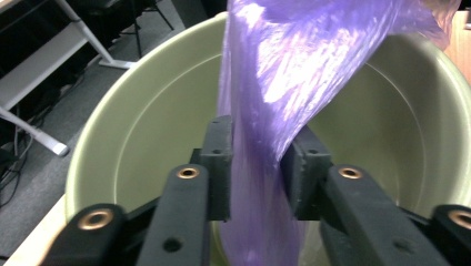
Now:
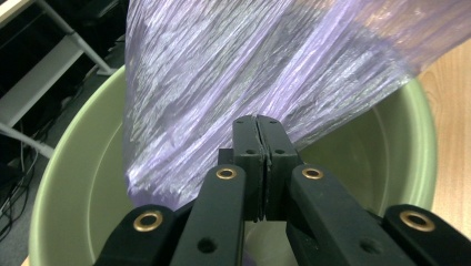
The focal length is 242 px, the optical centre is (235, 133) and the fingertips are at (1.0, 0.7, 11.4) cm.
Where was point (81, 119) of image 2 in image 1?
[110, 99]
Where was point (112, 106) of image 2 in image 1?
[141, 87]
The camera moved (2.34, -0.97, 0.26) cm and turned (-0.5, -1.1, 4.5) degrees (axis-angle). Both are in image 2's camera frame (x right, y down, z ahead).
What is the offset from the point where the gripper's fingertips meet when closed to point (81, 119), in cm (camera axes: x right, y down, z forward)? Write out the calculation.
Same point in image 1: (110, 99)
Lens distortion: small
Without the rotation = (110, 99) rotated by (0.5, 1.1, -4.5) degrees = (113, 107)
Shift in x = 113 - 81 = 32 px
Pixels from centre = 113 - 235 = -122 px
Depth = (focal length * move right - pixels from centre * move ahead) / shift = (242 * 2.34 - (-122) * 0.26) / 32 = (566.28 - (-31.72)) / 32 = 598 / 32 = 18.7 cm
Right of the camera = (x - centre x) * depth / focal length = (81 - 235) * 18.7 / 242 = -11.9 cm
Down from the camera = (y - centre y) * depth / focal length = (119 - 133) * 18.7 / 242 = -1.1 cm
Offset = (right, down, depth) - fingertips = (-11.9, -1.1, 18.7) - (1.0, 0.7, 11.4) = (-12.9, -1.8, 7.3) cm
Between the fingers? no
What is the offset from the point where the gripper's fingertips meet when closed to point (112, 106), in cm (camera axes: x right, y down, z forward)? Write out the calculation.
Same point in image 1: (141, 87)
Lens distortion: small
Without the rotation = (141, 87) rotated by (0.5, 1.1, -4.5) degrees = (143, 92)
Shift in x = 143 - 112 = 31 px
Pixels from centre = 143 - 235 = -92 px
Depth = (focal length * move right - pixels from centre * move ahead) / shift = (242 * 2.34 - (-92) * 0.26) / 31 = (566.28 - (-23.92)) / 31 = 590.2 / 31 = 19.0 cm
Right of the camera = (x - centre x) * depth / focal length = (112 - 235) * 19.0 / 242 = -9.7 cm
Down from the camera = (y - centre y) * depth / focal length = (106 - 133) * 19.0 / 242 = -2.1 cm
Offset = (right, down, depth) - fingertips = (-9.7, -2.1, 19.0) - (1.0, 0.7, 11.4) = (-10.7, -2.8, 7.6) cm
Between the fingers? no
